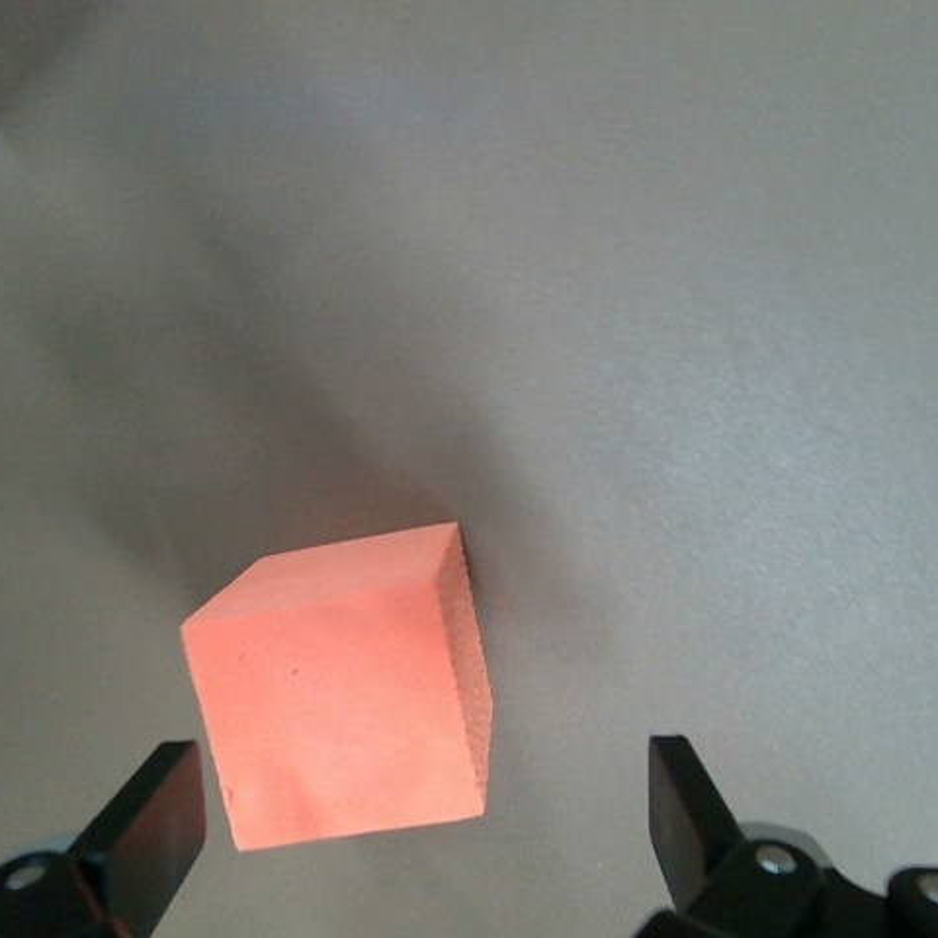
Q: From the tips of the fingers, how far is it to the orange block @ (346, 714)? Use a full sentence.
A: From the end effector fingertips to the orange block @ (346, 714) it is 0.022 m.
